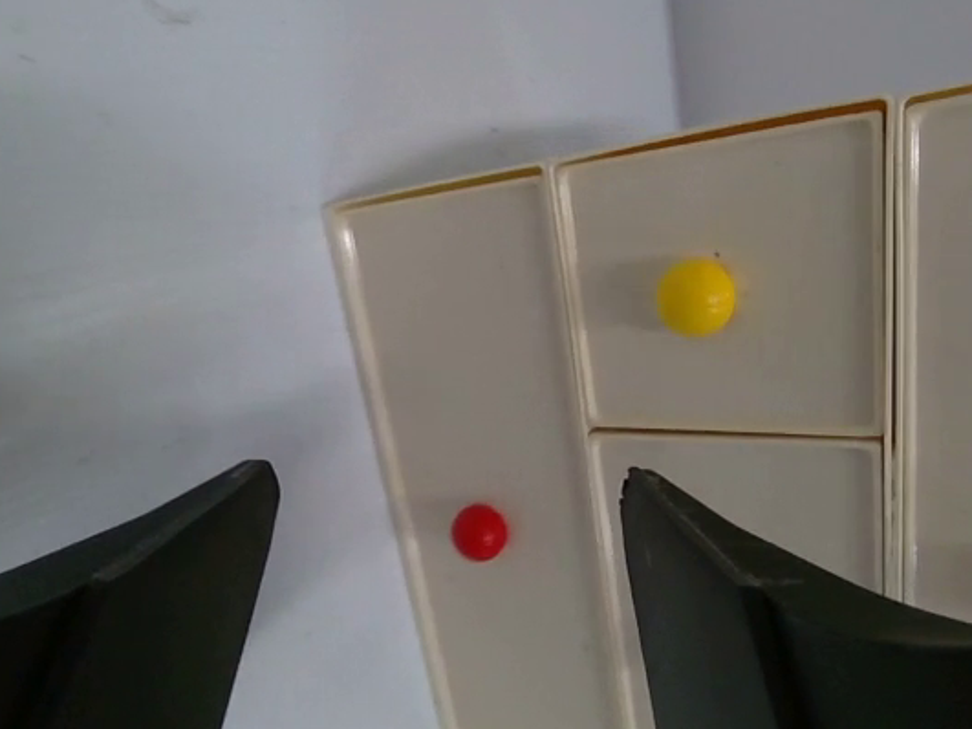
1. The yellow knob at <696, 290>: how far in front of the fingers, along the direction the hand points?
5.2 centimeters
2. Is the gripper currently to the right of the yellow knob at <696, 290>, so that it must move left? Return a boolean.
false
